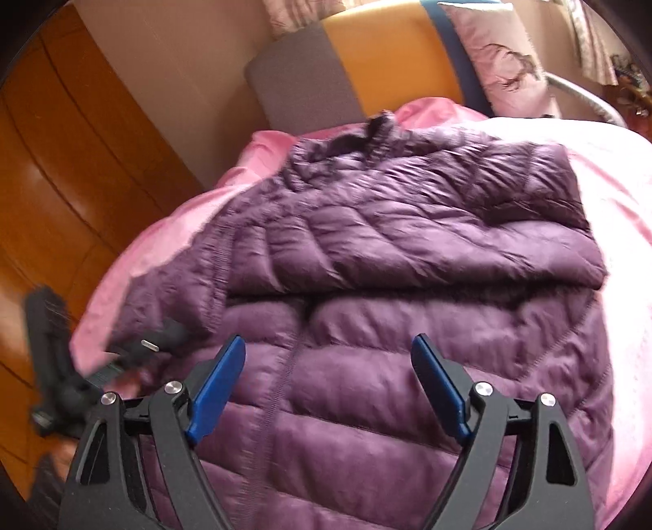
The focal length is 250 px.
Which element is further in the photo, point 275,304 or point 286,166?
point 286,166

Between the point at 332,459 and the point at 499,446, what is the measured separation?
0.079 meters

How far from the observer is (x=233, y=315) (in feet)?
0.637

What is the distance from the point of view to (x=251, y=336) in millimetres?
176

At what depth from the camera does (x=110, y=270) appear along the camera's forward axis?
611mm

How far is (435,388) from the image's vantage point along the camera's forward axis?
83 millimetres

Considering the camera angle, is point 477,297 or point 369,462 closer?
point 369,462

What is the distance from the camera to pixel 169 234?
51.6 centimetres

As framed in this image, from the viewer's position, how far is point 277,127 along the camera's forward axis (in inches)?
33.40

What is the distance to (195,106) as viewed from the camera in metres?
1.022

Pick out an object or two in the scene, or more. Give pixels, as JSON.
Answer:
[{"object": "wooden floor", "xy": [49, 171]}, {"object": "pale patterned pillow", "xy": [501, 57]}, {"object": "pink bedsheet", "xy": [611, 253]}]

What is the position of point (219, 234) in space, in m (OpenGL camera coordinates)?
(-0.109, 0.041, -0.239)

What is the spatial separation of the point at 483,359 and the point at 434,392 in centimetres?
4.9

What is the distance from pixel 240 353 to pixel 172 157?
5.435 feet

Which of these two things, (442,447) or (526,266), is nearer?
(442,447)

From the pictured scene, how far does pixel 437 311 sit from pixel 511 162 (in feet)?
0.497

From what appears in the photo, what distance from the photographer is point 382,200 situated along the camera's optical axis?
0.199 m

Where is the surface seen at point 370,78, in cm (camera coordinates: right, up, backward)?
(15.1, 67.3, -66.1)
